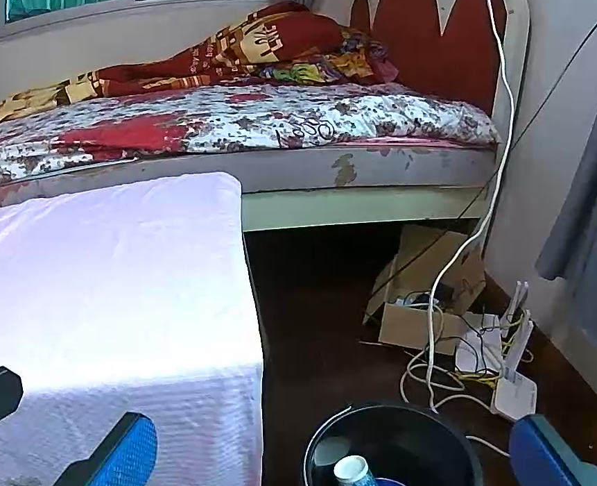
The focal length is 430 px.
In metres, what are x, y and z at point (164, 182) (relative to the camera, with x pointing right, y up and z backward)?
(-0.265, 0.123, -0.814)

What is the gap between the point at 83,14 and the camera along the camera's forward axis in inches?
73.42

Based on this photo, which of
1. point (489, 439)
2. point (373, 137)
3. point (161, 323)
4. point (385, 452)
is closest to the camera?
point (161, 323)

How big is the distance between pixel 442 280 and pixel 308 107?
0.619 meters

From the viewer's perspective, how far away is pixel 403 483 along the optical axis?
0.617 m

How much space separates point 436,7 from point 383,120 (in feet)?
2.101

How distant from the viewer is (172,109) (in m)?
1.097

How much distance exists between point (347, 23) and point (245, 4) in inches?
22.17

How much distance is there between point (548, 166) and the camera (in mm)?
921

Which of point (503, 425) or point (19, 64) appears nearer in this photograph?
point (503, 425)

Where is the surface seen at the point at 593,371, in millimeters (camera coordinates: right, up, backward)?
(682, -279, -781)

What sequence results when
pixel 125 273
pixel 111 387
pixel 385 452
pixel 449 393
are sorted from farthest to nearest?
pixel 449 393 → pixel 385 452 → pixel 125 273 → pixel 111 387

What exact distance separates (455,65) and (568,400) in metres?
1.017

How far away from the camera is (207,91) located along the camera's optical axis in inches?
54.24

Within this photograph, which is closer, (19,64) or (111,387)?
(111,387)

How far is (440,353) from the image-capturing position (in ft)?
3.253

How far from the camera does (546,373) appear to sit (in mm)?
909

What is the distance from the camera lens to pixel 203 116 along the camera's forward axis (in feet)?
3.192

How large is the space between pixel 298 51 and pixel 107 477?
1.679 metres

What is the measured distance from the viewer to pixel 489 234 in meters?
1.191

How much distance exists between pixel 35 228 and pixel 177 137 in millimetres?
359

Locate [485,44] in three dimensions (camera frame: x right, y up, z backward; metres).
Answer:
(0.507, 0.577, -1.028)

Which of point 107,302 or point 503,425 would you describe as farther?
point 503,425
